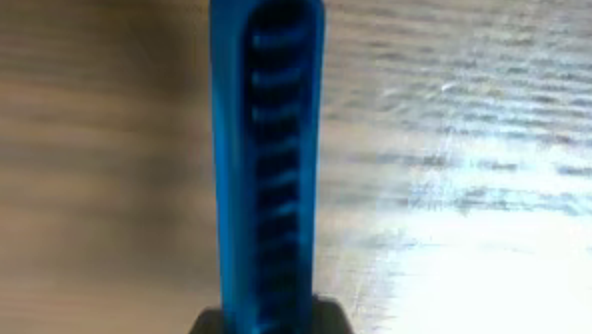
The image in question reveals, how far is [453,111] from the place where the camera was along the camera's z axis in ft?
0.405

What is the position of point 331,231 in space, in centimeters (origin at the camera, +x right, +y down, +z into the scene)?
(0.7, 1.3, 13.6)

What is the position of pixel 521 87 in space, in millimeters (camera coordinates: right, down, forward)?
(41, -15, 121)

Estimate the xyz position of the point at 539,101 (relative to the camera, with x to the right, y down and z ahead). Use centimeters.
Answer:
(4.4, -1.2, 12.3)

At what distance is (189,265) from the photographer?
140 millimetres

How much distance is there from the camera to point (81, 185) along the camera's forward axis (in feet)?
0.425

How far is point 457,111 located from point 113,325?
0.089 metres

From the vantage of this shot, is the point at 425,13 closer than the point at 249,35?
No

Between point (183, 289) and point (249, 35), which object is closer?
point (249, 35)

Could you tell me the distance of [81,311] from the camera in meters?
0.146

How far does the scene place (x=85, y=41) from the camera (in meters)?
0.114

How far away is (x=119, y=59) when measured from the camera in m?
0.116

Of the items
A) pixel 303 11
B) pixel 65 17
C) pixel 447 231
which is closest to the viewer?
pixel 303 11

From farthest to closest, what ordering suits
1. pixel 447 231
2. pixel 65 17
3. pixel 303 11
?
1. pixel 447 231
2. pixel 65 17
3. pixel 303 11

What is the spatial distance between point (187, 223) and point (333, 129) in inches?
1.44

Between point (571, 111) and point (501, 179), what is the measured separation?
0.018 meters

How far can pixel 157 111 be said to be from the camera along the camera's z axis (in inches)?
4.80

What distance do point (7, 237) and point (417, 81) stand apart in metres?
0.091

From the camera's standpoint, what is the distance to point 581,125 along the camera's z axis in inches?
4.94

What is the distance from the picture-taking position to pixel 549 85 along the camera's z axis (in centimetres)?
12.1

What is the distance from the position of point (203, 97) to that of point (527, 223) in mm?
70
